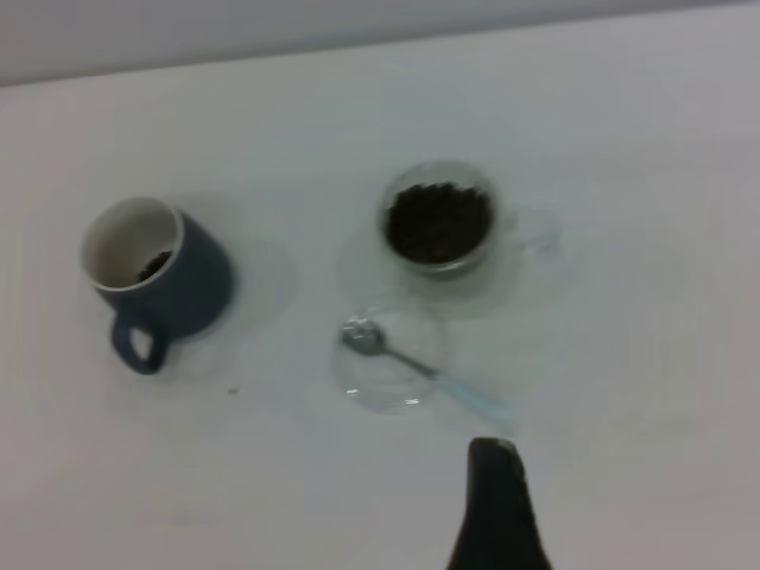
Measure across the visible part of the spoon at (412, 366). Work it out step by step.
Actual size ≈ 13.7 cm
Opposite edges: (345, 324), (503, 423)
Size in the image = √((503 − 345)² + (423 − 324)²) = 186 px
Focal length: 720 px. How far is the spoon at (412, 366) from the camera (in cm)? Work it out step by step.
Distance from the camera = focal length × actual size / size in the image = 720 × 13.7 / 186 = 53.0 cm
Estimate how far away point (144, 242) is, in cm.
54.6
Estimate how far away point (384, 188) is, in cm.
59.7
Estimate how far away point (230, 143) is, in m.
0.66
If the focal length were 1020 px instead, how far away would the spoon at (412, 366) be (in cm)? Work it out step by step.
Distance from the camera = focal length × actual size / size in the image = 1020 × 13.7 / 186 = 75.1 cm
